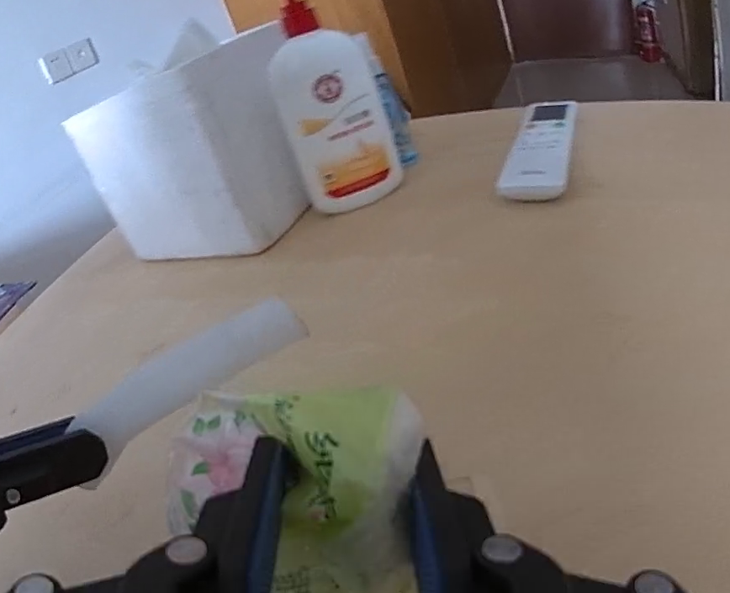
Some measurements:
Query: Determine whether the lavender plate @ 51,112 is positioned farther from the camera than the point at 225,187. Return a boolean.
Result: I can't tell, because I don't see any lavender plate.
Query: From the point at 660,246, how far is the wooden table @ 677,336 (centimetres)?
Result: Around 7.8 cm
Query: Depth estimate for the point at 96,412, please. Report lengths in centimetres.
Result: Around 16.8 cm
